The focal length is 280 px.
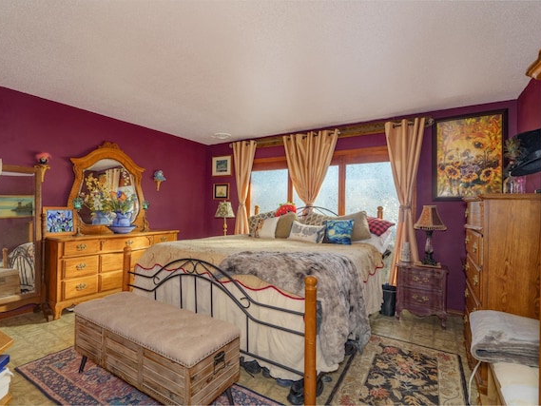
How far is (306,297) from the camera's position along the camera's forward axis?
1718 mm

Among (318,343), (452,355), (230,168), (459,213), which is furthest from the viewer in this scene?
(230,168)

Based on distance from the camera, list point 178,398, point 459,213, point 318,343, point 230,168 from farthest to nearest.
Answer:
point 230,168
point 459,213
point 318,343
point 178,398

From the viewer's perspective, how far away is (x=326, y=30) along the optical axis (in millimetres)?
2030

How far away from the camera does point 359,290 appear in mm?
2435

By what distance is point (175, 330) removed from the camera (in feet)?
5.56

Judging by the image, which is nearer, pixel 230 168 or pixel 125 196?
pixel 125 196

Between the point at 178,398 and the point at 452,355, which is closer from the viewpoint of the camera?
the point at 178,398

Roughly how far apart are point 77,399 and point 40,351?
959 mm

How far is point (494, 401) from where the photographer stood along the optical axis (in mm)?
1749

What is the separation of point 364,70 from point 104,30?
7.16 feet

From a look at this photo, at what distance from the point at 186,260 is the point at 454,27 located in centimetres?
269

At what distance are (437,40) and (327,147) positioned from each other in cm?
235

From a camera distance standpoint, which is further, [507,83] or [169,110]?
[169,110]

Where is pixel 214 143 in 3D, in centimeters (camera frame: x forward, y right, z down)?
(567, -115, -122)

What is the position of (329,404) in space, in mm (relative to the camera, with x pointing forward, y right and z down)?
(1835, 380, 1308)

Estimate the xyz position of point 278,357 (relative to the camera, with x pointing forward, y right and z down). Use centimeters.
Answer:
(195, 5, 107)

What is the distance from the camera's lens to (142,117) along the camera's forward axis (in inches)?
161

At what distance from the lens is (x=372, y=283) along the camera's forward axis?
3.05 metres

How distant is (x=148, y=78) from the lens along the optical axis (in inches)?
111

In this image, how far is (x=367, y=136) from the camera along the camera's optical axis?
426 centimetres

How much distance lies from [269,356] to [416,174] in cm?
309

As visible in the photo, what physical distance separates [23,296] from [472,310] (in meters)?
4.48
